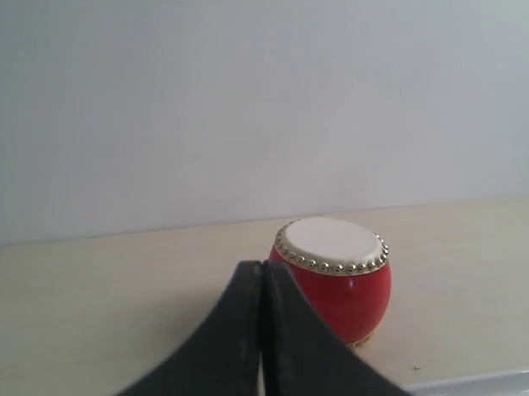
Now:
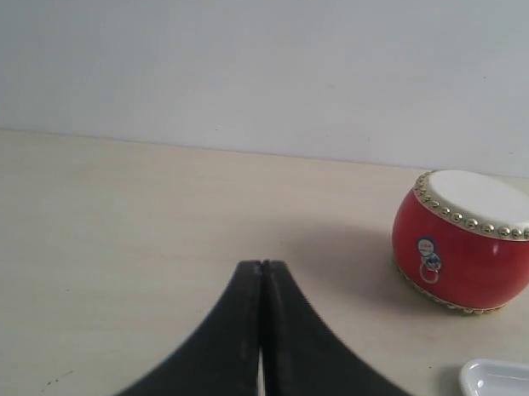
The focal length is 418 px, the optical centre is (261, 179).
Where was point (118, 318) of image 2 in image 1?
out of view
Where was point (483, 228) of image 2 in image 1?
[334, 269]
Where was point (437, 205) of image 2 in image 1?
[294, 255]
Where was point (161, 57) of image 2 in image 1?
[9, 154]
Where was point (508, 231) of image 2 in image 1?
[354, 266]
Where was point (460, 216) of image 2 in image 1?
[314, 262]
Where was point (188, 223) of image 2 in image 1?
[56, 327]
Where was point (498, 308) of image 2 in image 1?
[367, 338]
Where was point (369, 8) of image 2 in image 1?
[214, 84]
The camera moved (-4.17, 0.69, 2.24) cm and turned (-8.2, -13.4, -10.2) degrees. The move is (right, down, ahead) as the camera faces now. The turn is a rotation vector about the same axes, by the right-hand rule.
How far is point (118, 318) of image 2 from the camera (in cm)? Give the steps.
In image 1: out of view, so can't triangulate
Estimated depth ~ 36.0 cm
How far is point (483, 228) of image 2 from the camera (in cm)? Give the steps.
In image 1: (334, 269)
Lens distortion: small
With the camera's turn undone = (334, 269) rotated by (8.2, 13.4, 10.2) degrees = (425, 233)
Parallax in x = 425 - 483 = -58 px
Pixels from centre = 425 - 261 = 164 px
Depth = (focal length * move right - pixels from centre * move ahead) / parallax = (418 * (-4.17) - 164 * 2.24) / (-58) = (-1743.06 - 367.36) / (-58) = -2110.42 / (-58) = 36.4 cm
